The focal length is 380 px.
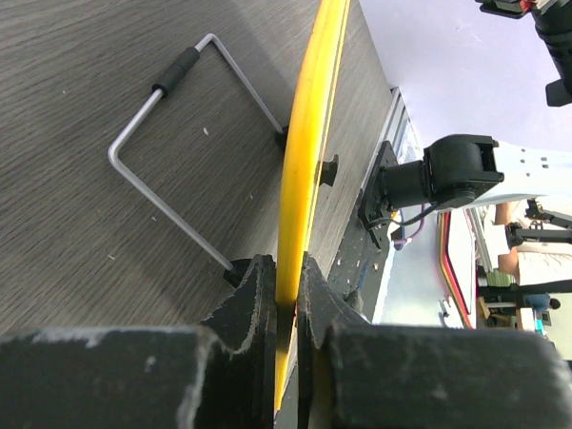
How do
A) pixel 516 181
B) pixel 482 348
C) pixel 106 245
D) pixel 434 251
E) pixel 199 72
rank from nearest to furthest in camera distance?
pixel 482 348 < pixel 106 245 < pixel 199 72 < pixel 516 181 < pixel 434 251

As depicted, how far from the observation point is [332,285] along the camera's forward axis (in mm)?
384

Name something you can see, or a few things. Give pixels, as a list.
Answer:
- wire stand (140,185)

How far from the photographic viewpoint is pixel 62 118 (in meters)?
0.182

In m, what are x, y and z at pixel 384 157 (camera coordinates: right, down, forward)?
(0.153, -0.088, 0.574)

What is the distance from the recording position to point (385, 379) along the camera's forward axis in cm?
3.1

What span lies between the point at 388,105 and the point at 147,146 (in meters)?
0.560

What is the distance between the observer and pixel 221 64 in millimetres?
293

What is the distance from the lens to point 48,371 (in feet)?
0.101

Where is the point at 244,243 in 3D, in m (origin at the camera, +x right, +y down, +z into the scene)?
(-0.031, 0.022, 0.278)

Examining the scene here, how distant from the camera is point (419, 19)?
64.8 centimetres

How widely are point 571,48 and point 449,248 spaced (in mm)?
624

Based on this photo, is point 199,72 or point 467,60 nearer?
point 199,72

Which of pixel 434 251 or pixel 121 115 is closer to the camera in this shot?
pixel 121 115

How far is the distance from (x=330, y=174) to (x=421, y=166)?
19.3 centimetres

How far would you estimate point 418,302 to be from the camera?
62.2cm

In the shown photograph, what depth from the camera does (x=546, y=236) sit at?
141.0 centimetres

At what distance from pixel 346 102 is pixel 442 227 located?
18.90 inches
